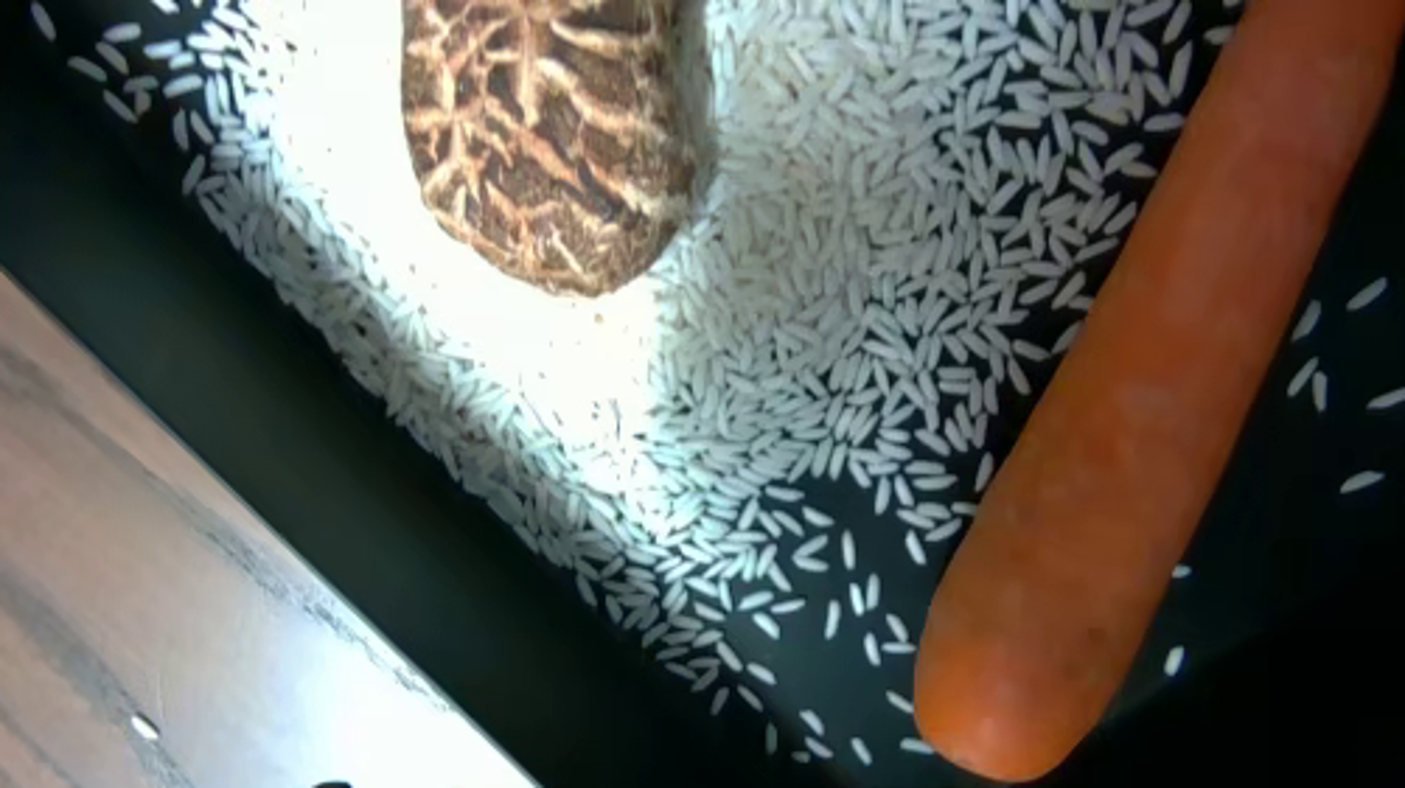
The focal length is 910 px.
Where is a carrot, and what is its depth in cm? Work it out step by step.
Location: (1072, 548)
Endpoints: (1082, 331), (1243, 412)
Span in the image = sqrt((1243 - 1082)^2 + (412 - 331)^2) = 180 px
Physical span ≈ 2.5 cm
Distance from the camera = focal length * physical span / span in the image = 910 * 2.5 / 180 = 12.6 cm
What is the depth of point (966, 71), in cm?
13.9
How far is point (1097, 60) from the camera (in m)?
0.137
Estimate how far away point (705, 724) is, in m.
0.175
